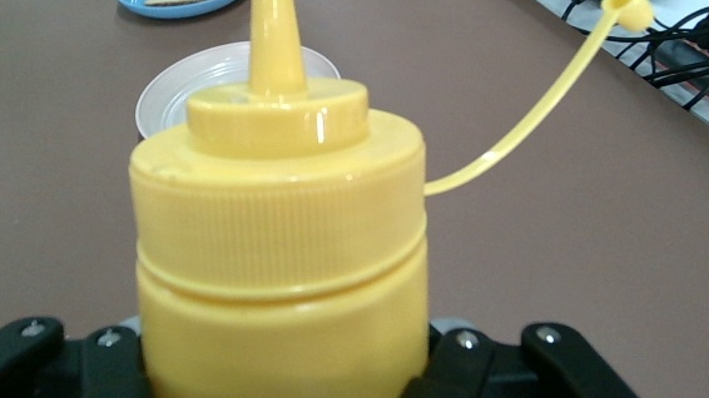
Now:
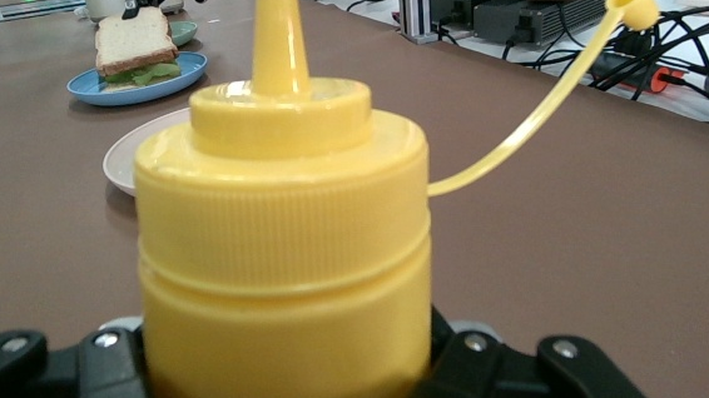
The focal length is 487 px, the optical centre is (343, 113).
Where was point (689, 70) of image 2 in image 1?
out of view
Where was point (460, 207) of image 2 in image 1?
[459, 221]
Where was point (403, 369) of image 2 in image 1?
moved
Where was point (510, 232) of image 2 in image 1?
[498, 263]
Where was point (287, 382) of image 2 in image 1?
moved
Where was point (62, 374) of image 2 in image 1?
on the gripper
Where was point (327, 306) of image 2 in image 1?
moved
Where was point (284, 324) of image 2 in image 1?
moved
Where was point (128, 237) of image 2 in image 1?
hidden
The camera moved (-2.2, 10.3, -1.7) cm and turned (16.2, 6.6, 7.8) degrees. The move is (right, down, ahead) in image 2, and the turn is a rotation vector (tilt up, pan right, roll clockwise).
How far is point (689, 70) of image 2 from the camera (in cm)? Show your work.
In image 1: out of view, so can't triangulate
Depth by eye ≈ 51.2 cm
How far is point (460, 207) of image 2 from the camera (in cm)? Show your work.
In image 1: (459, 221)
Lens distortion: small
Without the rotation = (459, 221) rotated by (-16.2, -6.6, -7.8) degrees = (434, 359)
Shift in y = 359 - 207 = 152 px
Pixels from centre = 359 - 113 = 246 px
Depth = (focal length × move down - pixels from centre × move ahead) / shift = (487 × 10.3 - 246 × (-1.7)) / 152 = (5016.1 - (-418.2)) / 152 = 5434.3 / 152 = 35.8 cm
